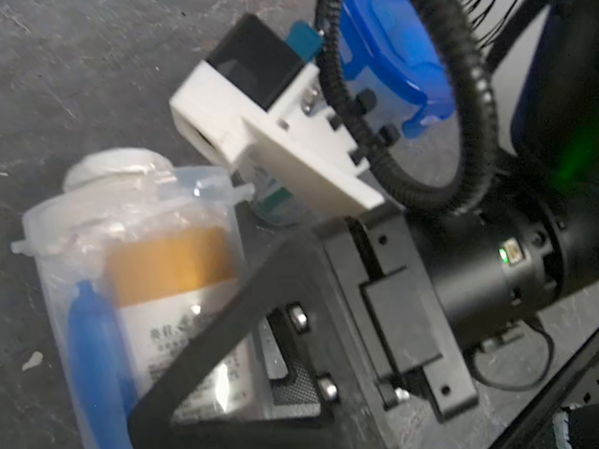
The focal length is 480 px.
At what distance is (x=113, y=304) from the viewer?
0.149m

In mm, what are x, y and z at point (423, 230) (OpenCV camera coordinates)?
(42, 3, 173)

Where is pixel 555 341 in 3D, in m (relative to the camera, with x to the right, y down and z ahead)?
(0.258, 0.115, 0.513)

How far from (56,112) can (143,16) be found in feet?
0.422

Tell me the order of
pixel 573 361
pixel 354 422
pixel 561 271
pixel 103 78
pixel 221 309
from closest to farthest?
1. pixel 354 422
2. pixel 221 309
3. pixel 561 271
4. pixel 103 78
5. pixel 573 361

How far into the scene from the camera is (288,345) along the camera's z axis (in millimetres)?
153

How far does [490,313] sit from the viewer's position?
17.4 cm

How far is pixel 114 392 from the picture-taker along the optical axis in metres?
0.147

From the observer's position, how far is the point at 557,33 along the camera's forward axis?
0.146m

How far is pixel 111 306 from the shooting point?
0.492 ft

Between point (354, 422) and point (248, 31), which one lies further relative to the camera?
point (248, 31)

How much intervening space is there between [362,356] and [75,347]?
0.093m

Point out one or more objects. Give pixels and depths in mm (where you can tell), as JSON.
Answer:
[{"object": "blue toothbrush", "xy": [116, 409], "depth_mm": 146}, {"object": "clear jar", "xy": [56, 260]}]

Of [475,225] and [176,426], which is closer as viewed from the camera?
[176,426]

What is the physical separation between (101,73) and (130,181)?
222mm

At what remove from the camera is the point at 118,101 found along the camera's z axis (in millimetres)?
331

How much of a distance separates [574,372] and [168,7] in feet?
1.641

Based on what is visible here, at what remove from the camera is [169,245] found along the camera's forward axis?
0.494 feet
